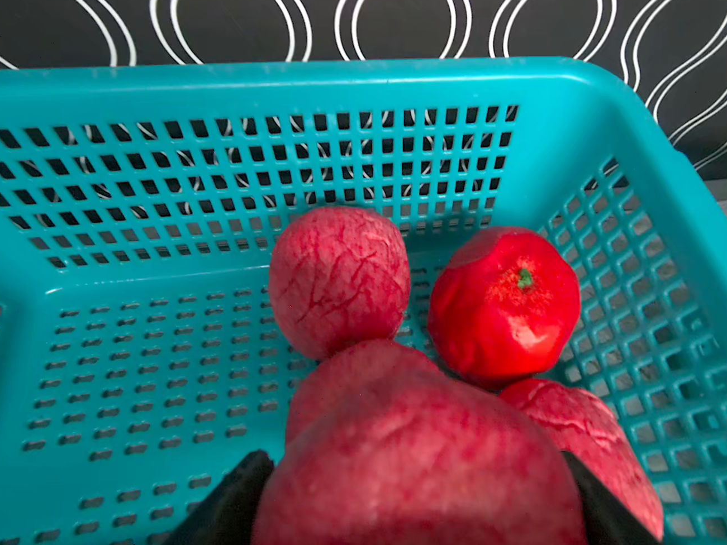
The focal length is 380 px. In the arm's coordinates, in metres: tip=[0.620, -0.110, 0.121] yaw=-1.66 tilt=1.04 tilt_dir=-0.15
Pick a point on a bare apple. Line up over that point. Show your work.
Bare apple: pixel (419, 505)
Spot straight below the gripper: (414, 476)
Offset right in the picture ≈ -0.003 m
Offset up in the picture ≈ -0.006 m
Picture right, in the arm's axes = (cos(yaw), sin(yaw)) = (cos(-1.66), sin(-1.66)) = (-0.089, -0.996)
Picture up, in the arm's axes = (-sin(yaw), cos(yaw)) = (0.996, -0.089)
Move = offset right · picture right + offset up · picture up = -0.003 · (-0.089, -0.996) + (-0.006) · (0.996, -0.089) = (-0.006, 0.004) m
New position = tip + move = (0.620, -0.110) + (-0.006, 0.004) = (0.614, -0.106) m
Distance to move = √((-0.006)² + 0.004²) = 0.007 m
Already lined up (within 0.02 m)? 0.007 < 0.02, so yes
